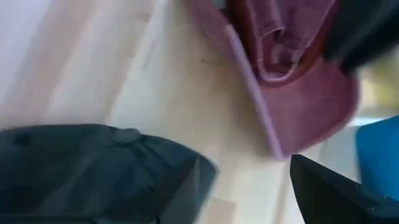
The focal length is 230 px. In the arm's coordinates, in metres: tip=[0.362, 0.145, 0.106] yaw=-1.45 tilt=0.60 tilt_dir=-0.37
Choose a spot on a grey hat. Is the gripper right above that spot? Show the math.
Grey hat: pixel (79, 165)
Where the gripper would land: (201, 168)
Error right in the image ~ -0.088 m
Error up in the image ~ 0.002 m
Image right, in the arm's axes = (cos(yaw), sin(yaw)) = (cos(-1.45), sin(-1.45)) = (0.121, -0.993)
Image up, in the arm's axes = (-sin(yaw), cos(yaw)) = (0.993, 0.121)
Move = error right * image right + error up * image up = -0.088 * (0.121, -0.993) + 0.002 * (0.993, 0.121) = (-0.009, 0.088) m
Goal = tip + move = (0.362, 0.145) + (-0.009, 0.088) = (0.353, 0.233) m
Length of the move = sqrt((-0.009)**2 + 0.088**2) = 0.088 m
Lined up (within 0.02 m)? 0.088 >= 0.02, so no
